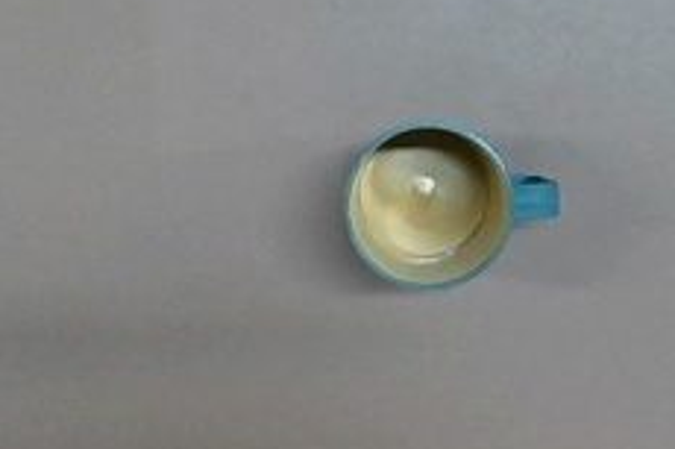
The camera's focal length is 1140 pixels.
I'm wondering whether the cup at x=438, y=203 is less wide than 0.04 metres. No
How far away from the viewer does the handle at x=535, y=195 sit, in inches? 24.2 inches or so.
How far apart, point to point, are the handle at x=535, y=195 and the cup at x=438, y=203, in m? Around 0.054 metres, point to point.
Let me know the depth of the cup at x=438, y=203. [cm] Depth: 63.3 centimetres.
